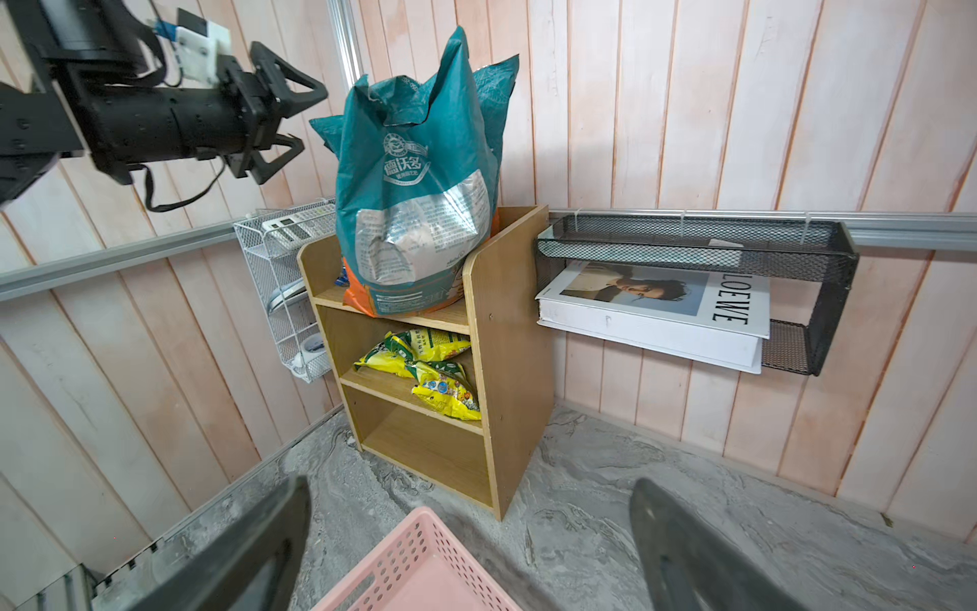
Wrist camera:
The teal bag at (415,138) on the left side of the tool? Yes
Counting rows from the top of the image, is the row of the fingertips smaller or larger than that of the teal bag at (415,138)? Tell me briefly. The row number is larger for the fingertips.
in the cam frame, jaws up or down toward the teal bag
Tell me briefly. Up, toward the teal bag.
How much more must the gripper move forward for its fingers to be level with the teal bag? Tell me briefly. About 12.3 inches along the axis.
